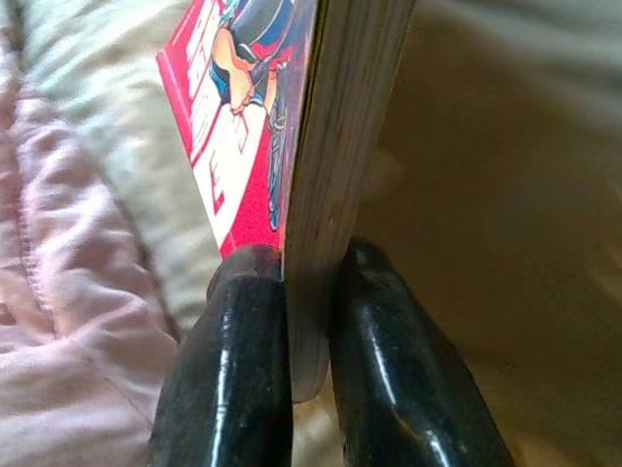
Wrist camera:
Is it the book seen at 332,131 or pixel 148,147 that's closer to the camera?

the book seen at 332,131

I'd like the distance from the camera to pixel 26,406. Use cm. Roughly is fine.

about 13 centimetres

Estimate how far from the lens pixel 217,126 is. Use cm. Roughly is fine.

about 17 centimetres

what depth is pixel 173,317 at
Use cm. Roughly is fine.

about 18 centimetres

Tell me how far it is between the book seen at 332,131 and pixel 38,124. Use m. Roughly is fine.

about 0.23 metres

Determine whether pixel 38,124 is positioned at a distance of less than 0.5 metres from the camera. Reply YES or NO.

YES

